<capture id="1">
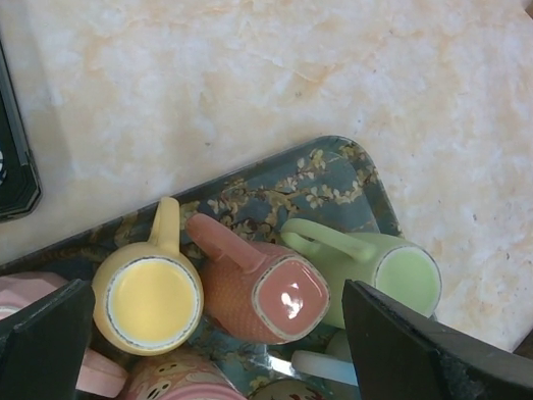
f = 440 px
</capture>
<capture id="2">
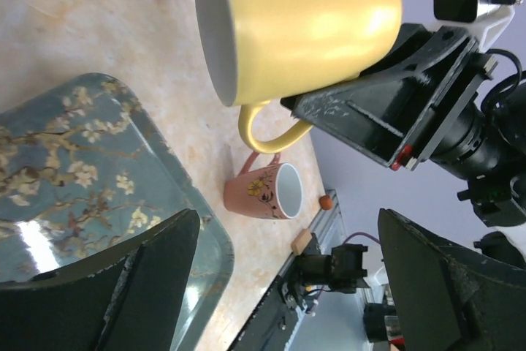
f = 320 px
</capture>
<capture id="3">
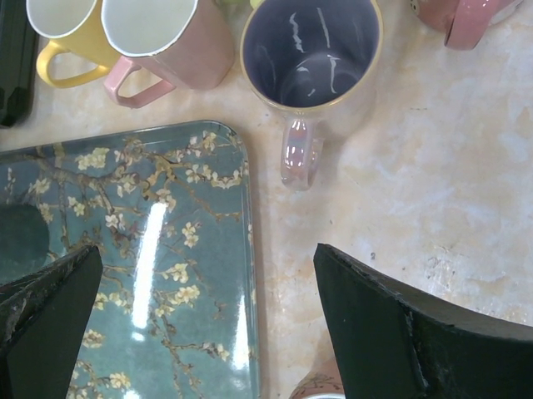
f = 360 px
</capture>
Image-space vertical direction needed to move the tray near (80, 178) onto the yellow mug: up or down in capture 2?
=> Up
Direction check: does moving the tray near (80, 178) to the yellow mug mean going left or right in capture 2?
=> Right
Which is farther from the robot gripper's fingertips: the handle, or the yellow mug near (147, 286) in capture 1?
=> The handle
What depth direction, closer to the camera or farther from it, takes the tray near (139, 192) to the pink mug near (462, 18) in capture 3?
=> Closer
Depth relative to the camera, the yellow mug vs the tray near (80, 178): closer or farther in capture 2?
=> Closer
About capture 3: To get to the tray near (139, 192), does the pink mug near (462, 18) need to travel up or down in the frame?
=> Down
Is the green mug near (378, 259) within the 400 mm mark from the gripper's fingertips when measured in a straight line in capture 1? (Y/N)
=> Y
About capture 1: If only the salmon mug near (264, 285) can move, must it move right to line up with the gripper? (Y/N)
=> N
